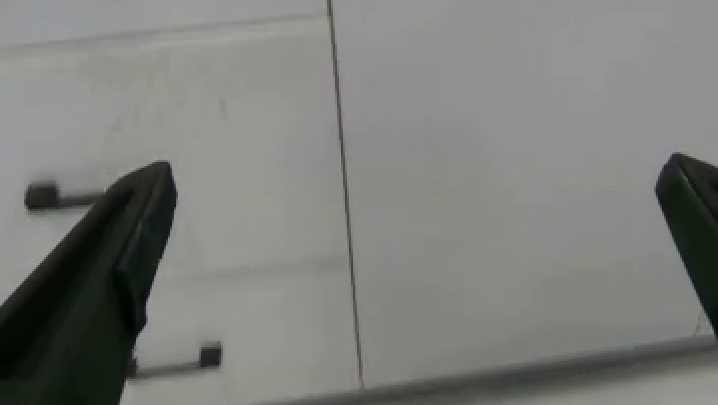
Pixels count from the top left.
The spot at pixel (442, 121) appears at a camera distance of 20.1 inches.
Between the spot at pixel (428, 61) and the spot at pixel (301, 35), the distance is 3.7 inches.
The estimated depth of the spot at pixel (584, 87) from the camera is 20.1 inches.
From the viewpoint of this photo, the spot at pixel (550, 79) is 19.7 inches away.
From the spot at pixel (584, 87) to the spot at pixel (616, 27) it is 2.0 inches.
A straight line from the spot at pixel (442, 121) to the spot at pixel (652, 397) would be 20.6 inches long.
